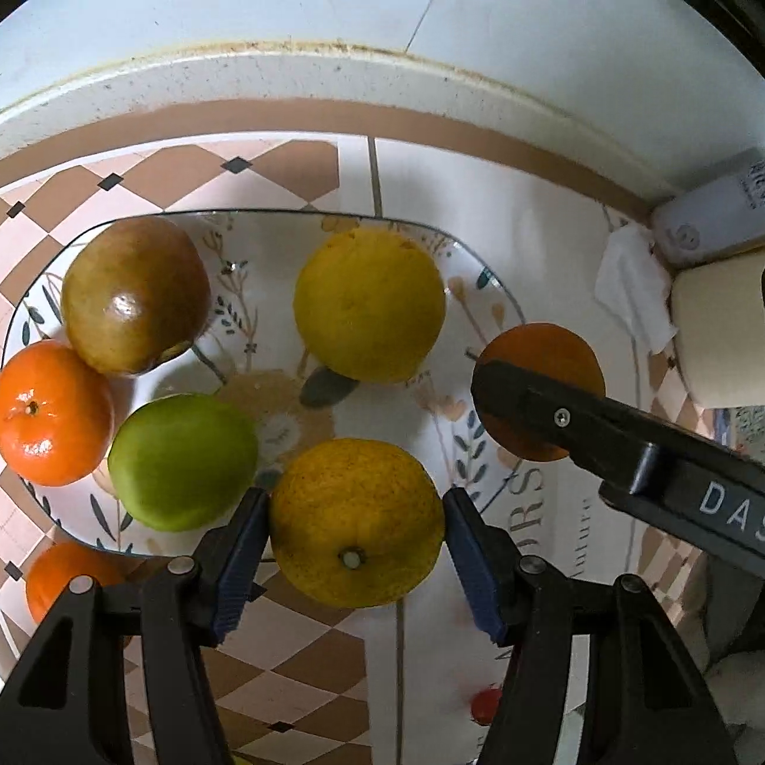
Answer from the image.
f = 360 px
Grasp planning: width of the lemon at (369,301)? Report lengths in centimetres. A rough figure will do. Reply in plain English.
For the lemon at (369,301), the width is 6 cm.
Please report the distance between the lens and the patterned plate. Report lengths in centimetres. A rough figure will do. Reply in plain English.
The range from the camera to the patterned plate is 17 cm.
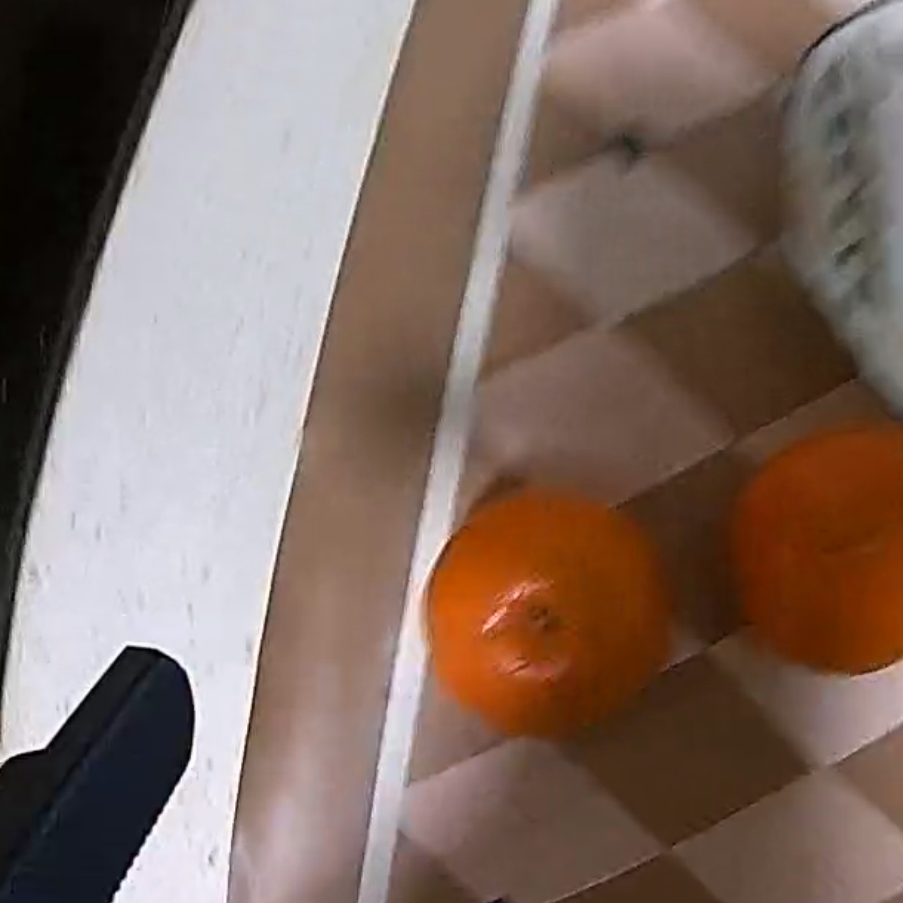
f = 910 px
Grasp planning: width of the orange at (549,603)? Report lengths in centimetres. A rough figure will do. Reply in plain English.
For the orange at (549,603), the width is 6 cm.
Please report the distance between the lens and the orange at (549,603). Report lengths in centimetres. A rough figure will do. Reply in plain English.
The range from the camera to the orange at (549,603) is 22 cm.
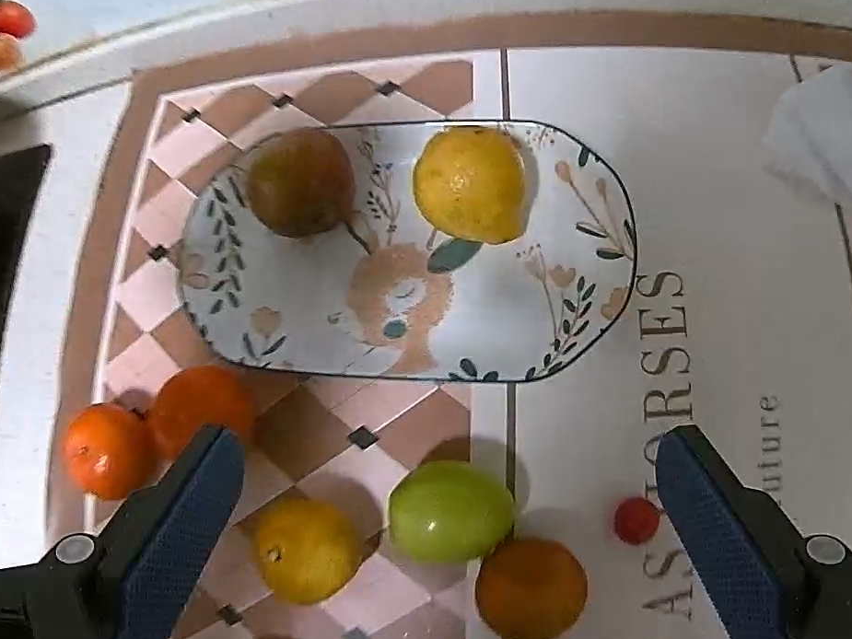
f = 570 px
Please report the distance between the lens and the floral plate. Report lengths in centimetres. A rough figure will do. Reply in plain English.
The range from the camera to the floral plate is 34 cm.
